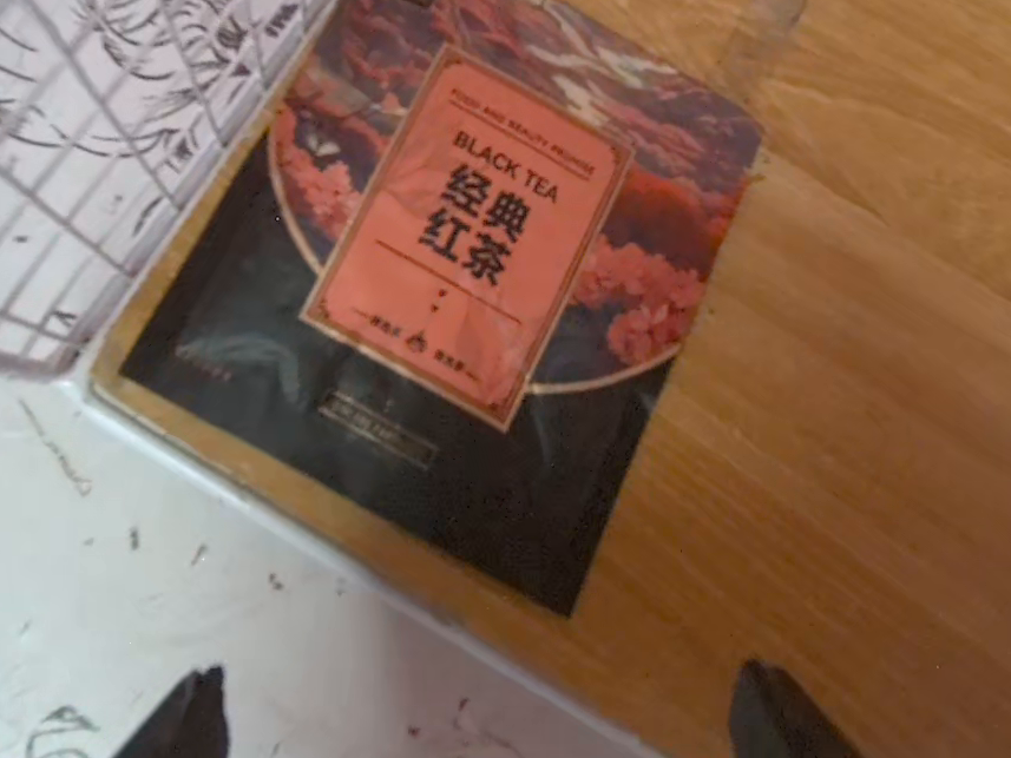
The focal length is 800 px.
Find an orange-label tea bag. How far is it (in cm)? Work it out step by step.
Pixel: (444, 289)
Edge pixels: (403, 372), (546, 101)
Size in the image = sqrt((546 - 403)^2 + (372 - 101)^2) = 306 px
Physical size: about 4.9 cm
Distance = focal length * physical size / size in the image = 800 * 4.9 / 306 = 12.8 cm
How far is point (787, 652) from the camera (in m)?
0.128
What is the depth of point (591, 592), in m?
0.127
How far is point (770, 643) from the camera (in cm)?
12.8
